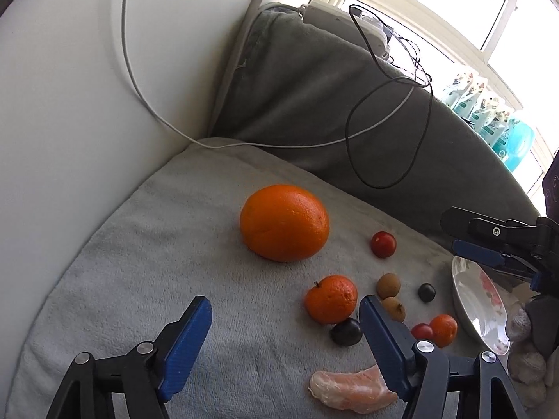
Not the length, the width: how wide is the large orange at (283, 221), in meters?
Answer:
I'd put it at 0.072 m.
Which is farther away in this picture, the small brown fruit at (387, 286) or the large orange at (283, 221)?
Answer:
Probably the small brown fruit.
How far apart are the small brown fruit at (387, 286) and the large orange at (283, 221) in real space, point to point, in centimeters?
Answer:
Just about 13.0 cm.
